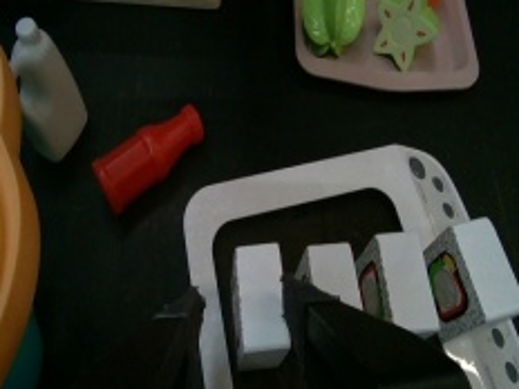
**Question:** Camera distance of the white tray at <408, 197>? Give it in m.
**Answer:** 0.208 m or so.

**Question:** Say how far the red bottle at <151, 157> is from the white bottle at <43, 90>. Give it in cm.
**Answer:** Approximately 7.1 cm.

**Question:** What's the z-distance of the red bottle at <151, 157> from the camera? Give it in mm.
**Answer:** The camera is 222 mm from the red bottle at <151, 157>.

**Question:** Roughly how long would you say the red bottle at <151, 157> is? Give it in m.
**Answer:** 0.073 m, roughly.

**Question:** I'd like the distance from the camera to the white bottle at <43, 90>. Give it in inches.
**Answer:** I'd estimate 8.4 in.

